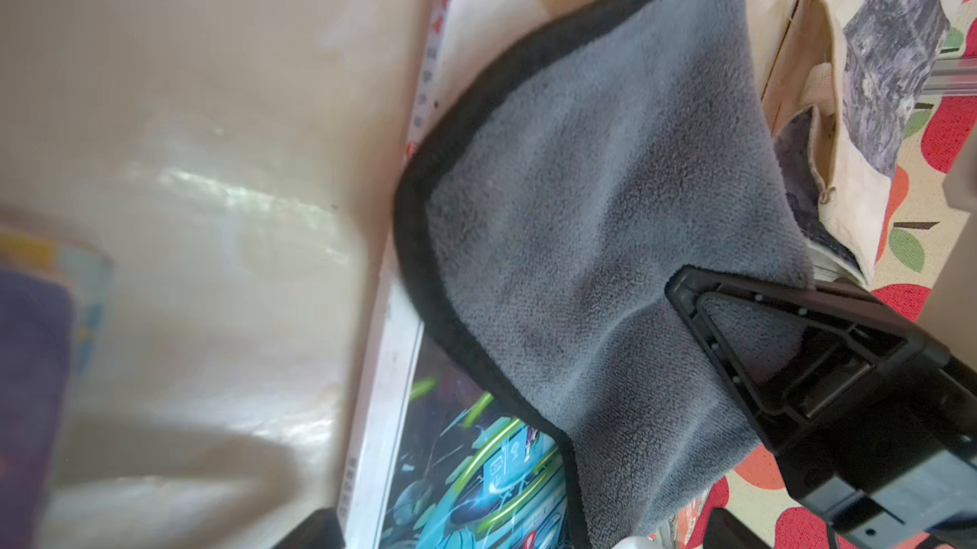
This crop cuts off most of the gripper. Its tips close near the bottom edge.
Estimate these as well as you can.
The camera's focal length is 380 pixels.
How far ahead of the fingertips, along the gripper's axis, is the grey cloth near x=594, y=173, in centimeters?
Approx. 6.0cm
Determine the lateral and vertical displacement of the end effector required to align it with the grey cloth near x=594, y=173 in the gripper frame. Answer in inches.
0.9in right; 2.8in up
